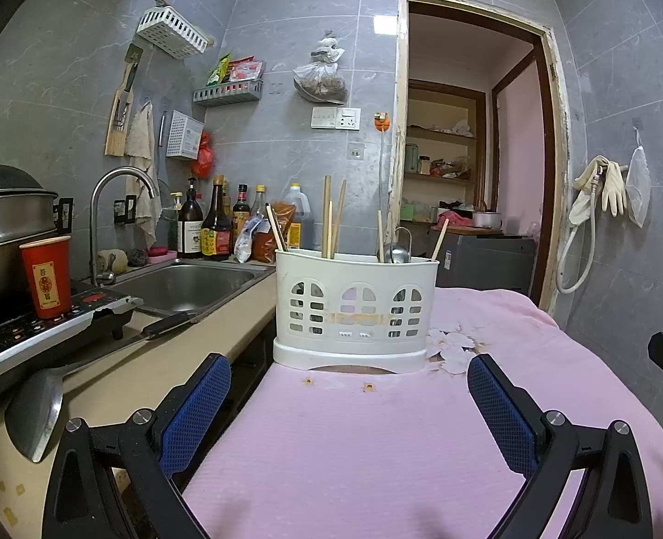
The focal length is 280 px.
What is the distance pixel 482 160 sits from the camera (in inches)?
75.90

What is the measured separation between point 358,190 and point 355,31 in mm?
681

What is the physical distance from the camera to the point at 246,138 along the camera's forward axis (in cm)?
95.8

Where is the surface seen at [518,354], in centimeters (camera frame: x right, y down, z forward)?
(27.6, 12.6, 34.0)

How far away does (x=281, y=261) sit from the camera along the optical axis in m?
0.304

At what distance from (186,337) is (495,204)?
2.177m

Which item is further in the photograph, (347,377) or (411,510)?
(347,377)

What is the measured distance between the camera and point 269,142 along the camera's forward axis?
0.950 metres

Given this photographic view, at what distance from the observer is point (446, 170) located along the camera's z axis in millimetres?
2094

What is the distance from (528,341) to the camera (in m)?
0.378

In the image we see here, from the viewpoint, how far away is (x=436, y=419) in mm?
221

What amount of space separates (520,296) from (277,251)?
0.573 metres

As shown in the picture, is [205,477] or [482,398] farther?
[205,477]

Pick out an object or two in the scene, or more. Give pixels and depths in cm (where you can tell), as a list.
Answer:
- red cup (46, 278)
- white utensil caddy (355, 308): 29.3 cm
- metal ladle (398, 251): 34.8 cm

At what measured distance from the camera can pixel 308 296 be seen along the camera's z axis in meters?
0.297

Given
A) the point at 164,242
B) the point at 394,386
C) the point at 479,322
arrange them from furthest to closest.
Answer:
the point at 164,242, the point at 479,322, the point at 394,386

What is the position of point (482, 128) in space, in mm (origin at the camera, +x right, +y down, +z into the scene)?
(1228, -1172, 1878)

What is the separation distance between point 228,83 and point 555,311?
1565 millimetres
